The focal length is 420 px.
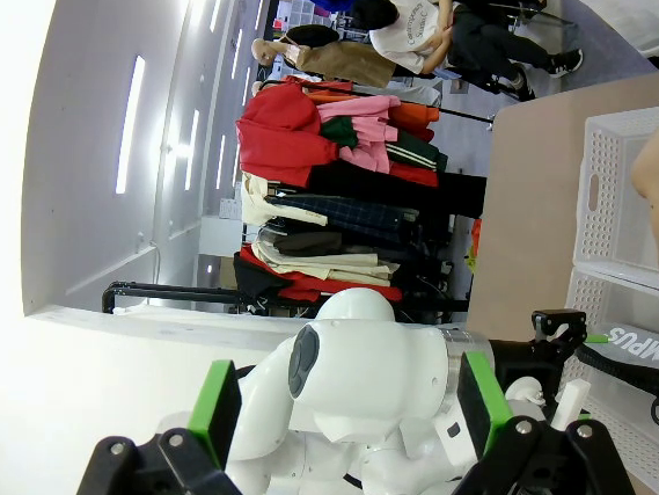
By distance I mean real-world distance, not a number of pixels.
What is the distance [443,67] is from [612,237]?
1880 millimetres

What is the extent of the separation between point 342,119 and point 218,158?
4.319m

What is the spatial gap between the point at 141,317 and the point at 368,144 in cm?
146.6

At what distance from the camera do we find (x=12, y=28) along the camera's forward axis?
1423 millimetres

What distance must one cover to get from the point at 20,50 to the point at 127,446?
220.9 cm

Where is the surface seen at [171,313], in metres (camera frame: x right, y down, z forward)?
(-0.885, 0.370, 2.239)

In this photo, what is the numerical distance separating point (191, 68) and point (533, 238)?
14.693 ft

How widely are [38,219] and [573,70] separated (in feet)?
9.006

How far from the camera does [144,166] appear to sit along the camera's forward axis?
10.957 feet

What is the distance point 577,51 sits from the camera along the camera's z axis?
1.605m

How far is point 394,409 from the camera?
1.124ft

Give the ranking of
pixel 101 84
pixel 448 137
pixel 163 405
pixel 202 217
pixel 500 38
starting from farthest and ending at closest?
pixel 202 217, pixel 448 137, pixel 101 84, pixel 163 405, pixel 500 38

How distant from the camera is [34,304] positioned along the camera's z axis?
5.806ft

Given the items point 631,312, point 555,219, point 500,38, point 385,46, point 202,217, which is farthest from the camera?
point 202,217

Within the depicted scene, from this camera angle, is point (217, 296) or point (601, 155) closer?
point (601, 155)

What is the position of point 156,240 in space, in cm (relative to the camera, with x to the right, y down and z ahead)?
(-174.5, -6.9, 402.3)

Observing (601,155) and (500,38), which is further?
(500,38)

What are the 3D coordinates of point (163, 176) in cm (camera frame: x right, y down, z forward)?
(-164.7, -69.7, 393.1)

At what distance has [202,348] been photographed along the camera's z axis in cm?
179.2

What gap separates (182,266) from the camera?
195.27 inches

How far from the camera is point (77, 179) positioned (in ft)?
7.115

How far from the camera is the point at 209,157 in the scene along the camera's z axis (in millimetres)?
5484
